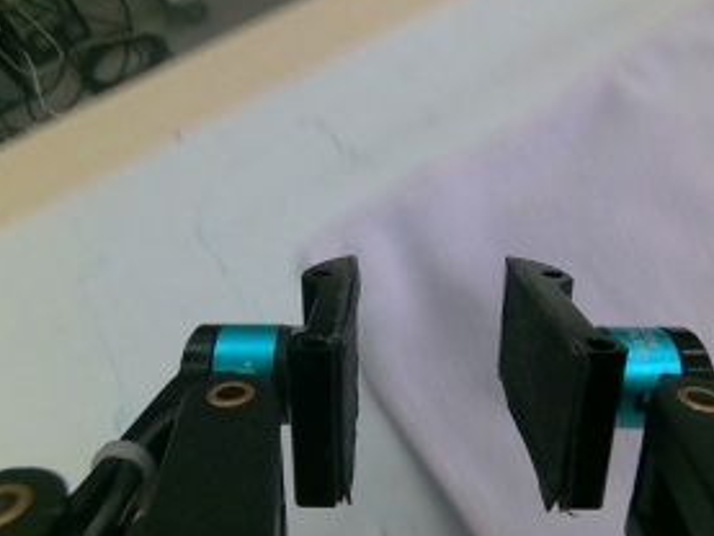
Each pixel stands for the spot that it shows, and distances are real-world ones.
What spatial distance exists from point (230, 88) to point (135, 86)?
0.195 feet

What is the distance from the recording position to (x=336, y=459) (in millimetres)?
79

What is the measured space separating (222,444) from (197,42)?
1458 millimetres

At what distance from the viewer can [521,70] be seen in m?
0.256

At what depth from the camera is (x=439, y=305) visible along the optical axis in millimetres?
202

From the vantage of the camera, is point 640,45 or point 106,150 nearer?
point 640,45

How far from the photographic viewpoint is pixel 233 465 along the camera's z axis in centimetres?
5.9

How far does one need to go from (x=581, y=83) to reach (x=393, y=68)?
3.41 inches

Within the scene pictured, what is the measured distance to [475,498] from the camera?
0.167 m

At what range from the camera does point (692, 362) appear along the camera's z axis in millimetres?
78

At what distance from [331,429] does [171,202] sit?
191 millimetres

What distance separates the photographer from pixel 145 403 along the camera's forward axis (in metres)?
0.200

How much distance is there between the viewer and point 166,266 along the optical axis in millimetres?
229

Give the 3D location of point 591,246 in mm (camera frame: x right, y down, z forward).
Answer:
(87, -8, 205)

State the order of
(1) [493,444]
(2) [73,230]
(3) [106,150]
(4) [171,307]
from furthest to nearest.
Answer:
(3) [106,150] → (2) [73,230] → (4) [171,307] → (1) [493,444]

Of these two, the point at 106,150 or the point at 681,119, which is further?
the point at 106,150

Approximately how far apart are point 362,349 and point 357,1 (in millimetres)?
207

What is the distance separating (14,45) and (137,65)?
0.264 meters

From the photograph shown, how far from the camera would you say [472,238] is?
8.43 inches

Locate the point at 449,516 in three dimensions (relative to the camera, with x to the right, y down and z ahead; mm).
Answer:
(28, 75, 166)

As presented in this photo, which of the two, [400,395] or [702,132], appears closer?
[400,395]

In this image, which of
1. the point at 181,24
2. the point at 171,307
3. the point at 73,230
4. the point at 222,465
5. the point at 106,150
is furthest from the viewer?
the point at 181,24

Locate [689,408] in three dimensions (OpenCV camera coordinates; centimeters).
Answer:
(4.1, 1.7, 6.7)
